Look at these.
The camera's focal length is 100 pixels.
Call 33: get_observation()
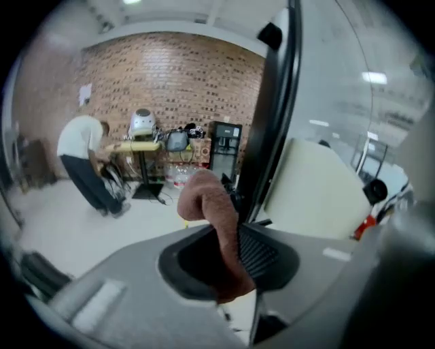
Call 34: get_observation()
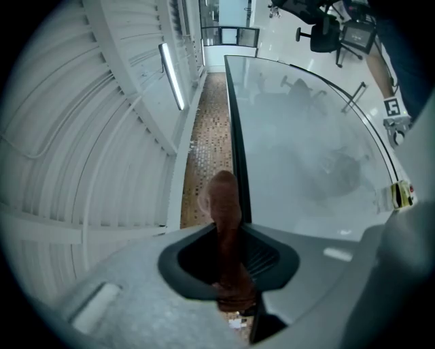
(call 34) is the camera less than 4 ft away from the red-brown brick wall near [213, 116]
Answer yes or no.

no

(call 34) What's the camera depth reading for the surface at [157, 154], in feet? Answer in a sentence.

Along the camera's viewing axis, the surface at [157, 154] is 5.3 ft out.

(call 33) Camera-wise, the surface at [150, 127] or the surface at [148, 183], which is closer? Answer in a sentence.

Of the two, the surface at [150, 127] and the surface at [148, 183], the one nearest the camera is the surface at [150, 127].

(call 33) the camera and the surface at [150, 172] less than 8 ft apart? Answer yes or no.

yes

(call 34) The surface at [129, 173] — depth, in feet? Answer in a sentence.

From the lens, the surface at [129, 173] is about 3.3 ft away.

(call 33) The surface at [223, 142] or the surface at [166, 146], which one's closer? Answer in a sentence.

Of the surface at [166, 146] and the surface at [223, 142], the one in front from the camera's view is the surface at [166, 146].

